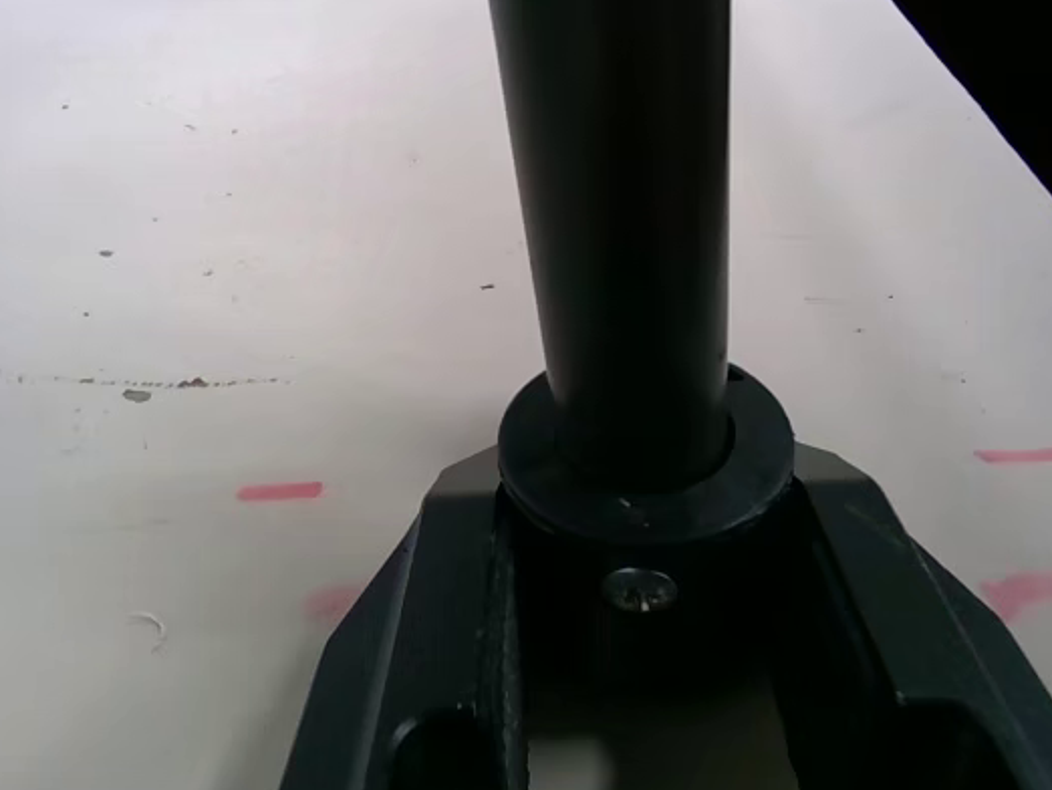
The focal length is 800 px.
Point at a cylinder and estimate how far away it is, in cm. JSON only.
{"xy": [609, 178], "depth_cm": 5.8}
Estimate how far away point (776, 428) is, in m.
0.08
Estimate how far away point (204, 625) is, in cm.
9.7
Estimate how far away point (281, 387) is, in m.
0.12
